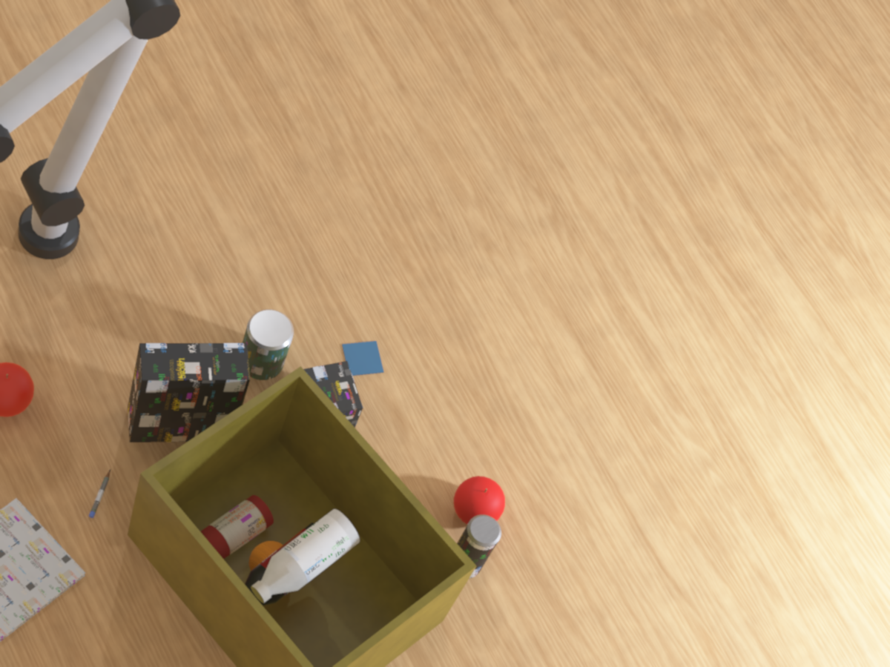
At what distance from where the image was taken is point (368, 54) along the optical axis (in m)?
3.548

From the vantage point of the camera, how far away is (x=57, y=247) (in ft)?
10.410

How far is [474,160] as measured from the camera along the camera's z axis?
3485 mm

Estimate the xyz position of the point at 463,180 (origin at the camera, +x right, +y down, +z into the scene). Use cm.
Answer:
(3.2, -26.8, 345.8)

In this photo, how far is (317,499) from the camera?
3092 mm

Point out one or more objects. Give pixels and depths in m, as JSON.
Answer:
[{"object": "tile", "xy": [363, 358], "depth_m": 3.236}, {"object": "bottle", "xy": [307, 556], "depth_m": 2.843}]

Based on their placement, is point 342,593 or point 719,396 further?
point 719,396

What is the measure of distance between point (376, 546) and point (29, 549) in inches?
20.67

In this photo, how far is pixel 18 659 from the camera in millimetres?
2865

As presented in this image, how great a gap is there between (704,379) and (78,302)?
1.055 m

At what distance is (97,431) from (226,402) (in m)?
0.227

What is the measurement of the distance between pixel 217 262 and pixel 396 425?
0.405 m

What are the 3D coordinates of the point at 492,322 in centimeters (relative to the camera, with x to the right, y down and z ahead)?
(7.9, -1.8, 332.8)

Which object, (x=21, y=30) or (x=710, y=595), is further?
(x=21, y=30)

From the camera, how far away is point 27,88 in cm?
273.3

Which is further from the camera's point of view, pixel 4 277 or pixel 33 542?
pixel 4 277

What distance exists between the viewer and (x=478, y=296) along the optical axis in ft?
10.981

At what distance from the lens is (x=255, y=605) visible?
275.1 cm
